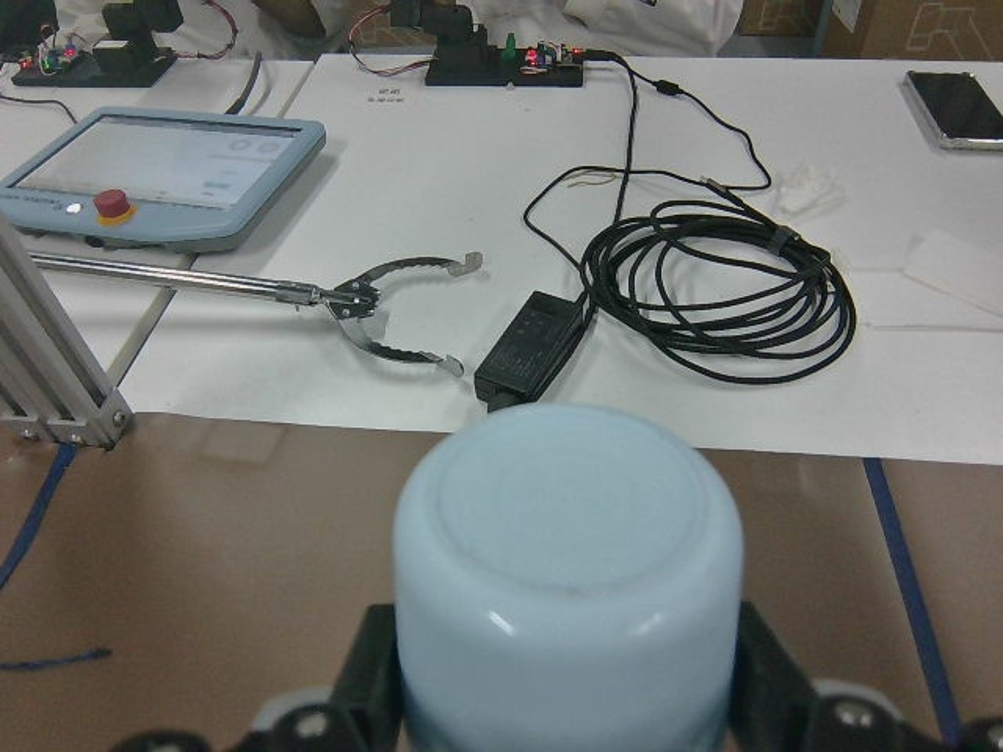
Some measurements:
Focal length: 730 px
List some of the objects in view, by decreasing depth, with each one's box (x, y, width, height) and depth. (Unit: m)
black electronic device: [13, 0, 170, 88], 0.923 m
black electronic device: [390, 0, 193, 88], 0.902 m
black smartphone: [906, 70, 97, 80], 0.799 m
blue teach pendant tablet: [0, 108, 326, 144], 0.738 m
metal reacher grabber tool: [30, 252, 453, 126], 0.617 m
coiled black cable: [578, 183, 278, 202], 0.600 m
black power adapter: [475, 291, 113, 121], 0.569 m
aluminum profile frame: [0, 215, 132, 233], 0.406 m

